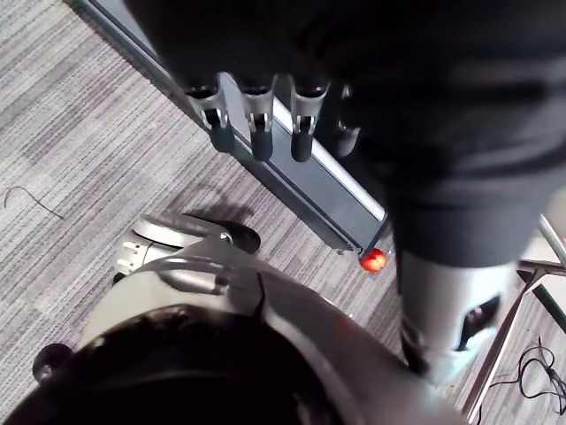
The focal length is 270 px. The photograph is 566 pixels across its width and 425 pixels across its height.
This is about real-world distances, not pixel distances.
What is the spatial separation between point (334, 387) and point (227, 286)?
6.1cm

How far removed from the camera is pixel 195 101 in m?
0.130

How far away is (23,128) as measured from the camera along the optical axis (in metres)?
0.457

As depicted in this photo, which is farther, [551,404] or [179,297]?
[551,404]

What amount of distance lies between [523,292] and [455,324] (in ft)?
2.639

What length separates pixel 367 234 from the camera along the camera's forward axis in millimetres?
511

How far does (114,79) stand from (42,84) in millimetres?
116

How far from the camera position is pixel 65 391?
0.259ft

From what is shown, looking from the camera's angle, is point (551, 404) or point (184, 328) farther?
point (551, 404)

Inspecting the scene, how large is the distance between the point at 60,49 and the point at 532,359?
5.001ft

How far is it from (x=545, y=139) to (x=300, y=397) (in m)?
0.085

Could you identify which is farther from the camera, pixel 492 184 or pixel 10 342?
pixel 10 342

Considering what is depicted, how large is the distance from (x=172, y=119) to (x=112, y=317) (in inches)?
20.02

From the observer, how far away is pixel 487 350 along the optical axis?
32.72 inches

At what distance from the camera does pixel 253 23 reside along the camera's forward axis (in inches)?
2.75

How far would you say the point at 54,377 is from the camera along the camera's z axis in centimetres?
8.7

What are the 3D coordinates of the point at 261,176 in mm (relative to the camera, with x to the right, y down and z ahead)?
(-61, -90, 553)

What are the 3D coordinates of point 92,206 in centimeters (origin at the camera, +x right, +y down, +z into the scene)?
(-36.1, -2.4, 48.8)

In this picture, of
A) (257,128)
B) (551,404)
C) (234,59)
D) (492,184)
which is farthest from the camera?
(551,404)

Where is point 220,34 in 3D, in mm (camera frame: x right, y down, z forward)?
(-20, -52, 76)

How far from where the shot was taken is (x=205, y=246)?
20.4 centimetres

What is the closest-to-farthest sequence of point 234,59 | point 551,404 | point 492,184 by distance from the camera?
point 492,184
point 234,59
point 551,404

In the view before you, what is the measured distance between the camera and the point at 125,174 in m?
0.506
